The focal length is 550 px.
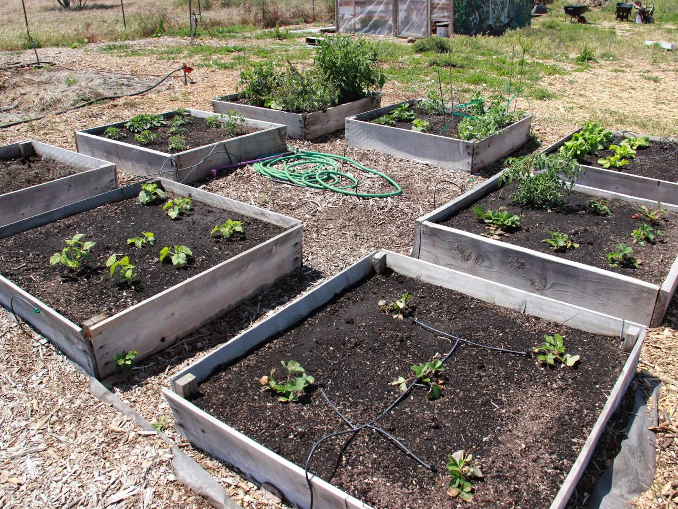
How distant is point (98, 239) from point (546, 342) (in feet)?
11.6

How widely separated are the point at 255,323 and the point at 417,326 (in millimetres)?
1166

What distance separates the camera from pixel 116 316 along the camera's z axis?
336 cm

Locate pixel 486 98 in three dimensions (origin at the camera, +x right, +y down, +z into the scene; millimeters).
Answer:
(2550, -2686, 9519)

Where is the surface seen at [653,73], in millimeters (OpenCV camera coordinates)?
(7156, -4121, 12593)

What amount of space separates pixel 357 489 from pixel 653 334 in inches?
101

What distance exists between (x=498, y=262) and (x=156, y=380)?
2.59 m

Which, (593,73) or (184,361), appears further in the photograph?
(593,73)

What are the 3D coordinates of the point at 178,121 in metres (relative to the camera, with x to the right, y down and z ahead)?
(-2.12, -1.75, 7.25)

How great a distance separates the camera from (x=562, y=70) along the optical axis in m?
12.5

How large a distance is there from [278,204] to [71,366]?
2831 millimetres

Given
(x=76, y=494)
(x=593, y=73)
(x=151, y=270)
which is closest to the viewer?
(x=76, y=494)

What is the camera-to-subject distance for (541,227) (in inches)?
185

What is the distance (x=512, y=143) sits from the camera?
7338mm

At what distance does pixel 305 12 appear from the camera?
78.0 ft

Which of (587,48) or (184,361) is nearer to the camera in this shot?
(184,361)

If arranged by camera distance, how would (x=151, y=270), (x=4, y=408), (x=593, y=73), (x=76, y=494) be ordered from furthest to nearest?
1. (x=593, y=73)
2. (x=151, y=270)
3. (x=4, y=408)
4. (x=76, y=494)

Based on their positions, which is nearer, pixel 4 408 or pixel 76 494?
pixel 76 494

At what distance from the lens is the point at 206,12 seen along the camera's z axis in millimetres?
25284

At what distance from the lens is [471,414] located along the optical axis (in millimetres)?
2876

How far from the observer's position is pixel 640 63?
45.6 feet

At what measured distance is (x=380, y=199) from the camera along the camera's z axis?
19.6ft

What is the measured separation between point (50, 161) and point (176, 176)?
4.85 ft
